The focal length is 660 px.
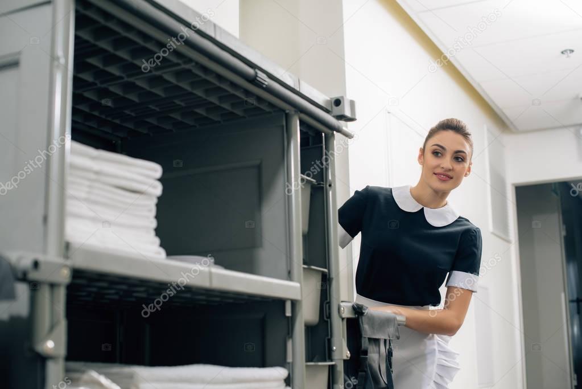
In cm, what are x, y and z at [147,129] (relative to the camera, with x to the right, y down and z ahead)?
(-33, -15, 154)

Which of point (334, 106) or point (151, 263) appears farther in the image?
point (334, 106)

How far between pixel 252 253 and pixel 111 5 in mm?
658

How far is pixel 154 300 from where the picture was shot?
1.32 m

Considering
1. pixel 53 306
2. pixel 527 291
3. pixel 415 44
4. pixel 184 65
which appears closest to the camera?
pixel 53 306

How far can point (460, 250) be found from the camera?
2094mm

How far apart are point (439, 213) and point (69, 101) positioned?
145 centimetres

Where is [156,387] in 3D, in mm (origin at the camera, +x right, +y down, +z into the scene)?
(-217, 311, 1072)

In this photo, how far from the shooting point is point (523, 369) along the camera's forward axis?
5.32m

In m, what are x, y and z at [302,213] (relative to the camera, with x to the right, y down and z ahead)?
(0.03, 0.05, 1.54)

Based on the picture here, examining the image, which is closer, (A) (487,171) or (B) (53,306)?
(B) (53,306)

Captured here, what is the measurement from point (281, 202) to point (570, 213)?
5.76 meters

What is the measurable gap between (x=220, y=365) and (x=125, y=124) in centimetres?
57

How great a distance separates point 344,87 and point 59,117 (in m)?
1.88

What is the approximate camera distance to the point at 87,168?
1.02 meters

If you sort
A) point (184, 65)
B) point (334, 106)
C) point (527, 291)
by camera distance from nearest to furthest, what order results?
point (184, 65)
point (334, 106)
point (527, 291)

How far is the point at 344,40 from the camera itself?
2.71 meters

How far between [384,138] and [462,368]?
1545 mm

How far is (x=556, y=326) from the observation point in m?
5.72

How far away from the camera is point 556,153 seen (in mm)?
5289

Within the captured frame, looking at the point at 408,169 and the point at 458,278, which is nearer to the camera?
the point at 458,278

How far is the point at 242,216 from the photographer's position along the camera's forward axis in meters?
1.47

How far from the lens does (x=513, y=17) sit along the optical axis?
348 centimetres
